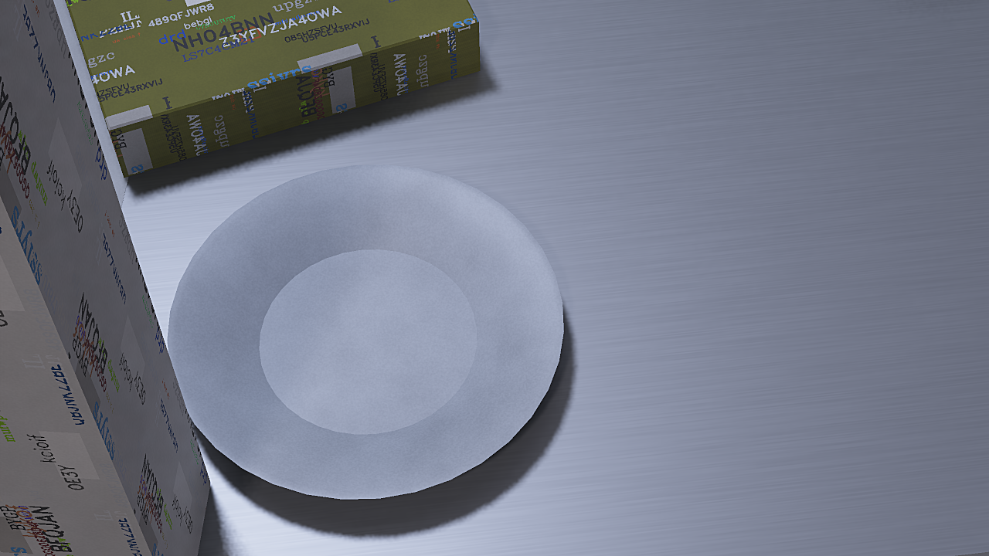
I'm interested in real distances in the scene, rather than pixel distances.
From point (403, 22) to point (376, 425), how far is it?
0.568ft

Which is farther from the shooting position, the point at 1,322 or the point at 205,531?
the point at 205,531

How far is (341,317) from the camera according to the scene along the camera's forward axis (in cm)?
64.6

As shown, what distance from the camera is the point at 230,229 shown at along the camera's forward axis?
2.150 ft

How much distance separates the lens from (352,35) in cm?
68.8

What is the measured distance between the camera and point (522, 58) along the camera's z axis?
72.3cm

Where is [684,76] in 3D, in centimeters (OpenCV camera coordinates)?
(8.0, -8.5, 71.6)

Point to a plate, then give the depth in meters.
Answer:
(365, 331), 0.643 meters

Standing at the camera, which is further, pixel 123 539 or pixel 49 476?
pixel 123 539

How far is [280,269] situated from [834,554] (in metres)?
0.23

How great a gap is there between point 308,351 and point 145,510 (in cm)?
13.2

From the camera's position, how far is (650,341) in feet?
2.11

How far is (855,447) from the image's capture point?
0.62 m

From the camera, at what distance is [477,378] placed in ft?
2.06

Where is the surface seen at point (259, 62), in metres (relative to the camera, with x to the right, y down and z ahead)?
(-0.094, -0.086, 0.681)

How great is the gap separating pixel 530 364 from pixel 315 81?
0.15 metres

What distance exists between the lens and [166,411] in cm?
53.9
